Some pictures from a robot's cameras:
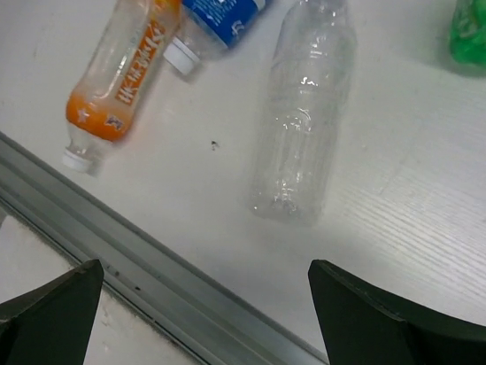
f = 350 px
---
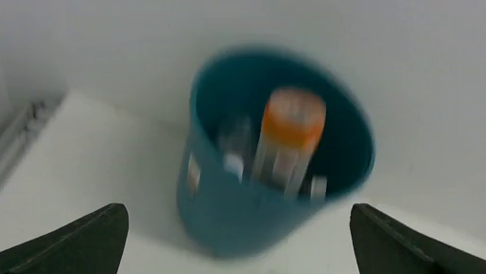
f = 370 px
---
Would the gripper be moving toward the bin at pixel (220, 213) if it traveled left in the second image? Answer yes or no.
Yes
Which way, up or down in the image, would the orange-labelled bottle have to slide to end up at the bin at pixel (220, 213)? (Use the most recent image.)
Down
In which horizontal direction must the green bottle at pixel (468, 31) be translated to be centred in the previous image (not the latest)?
Left
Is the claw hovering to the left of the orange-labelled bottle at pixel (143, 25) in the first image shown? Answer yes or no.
No
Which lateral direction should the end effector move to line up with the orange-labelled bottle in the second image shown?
Right
